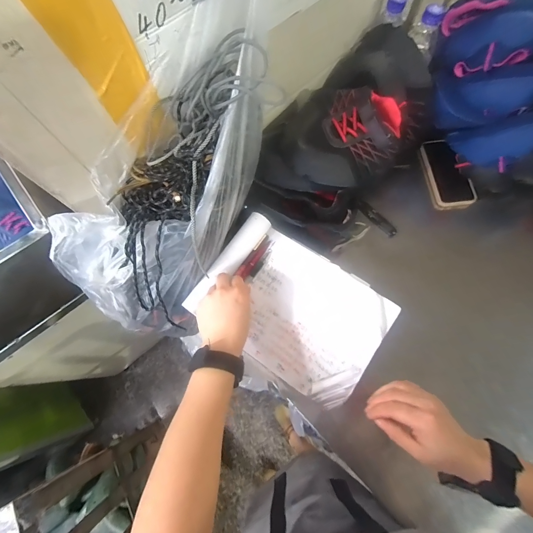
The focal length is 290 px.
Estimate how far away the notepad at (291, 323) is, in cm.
45.0
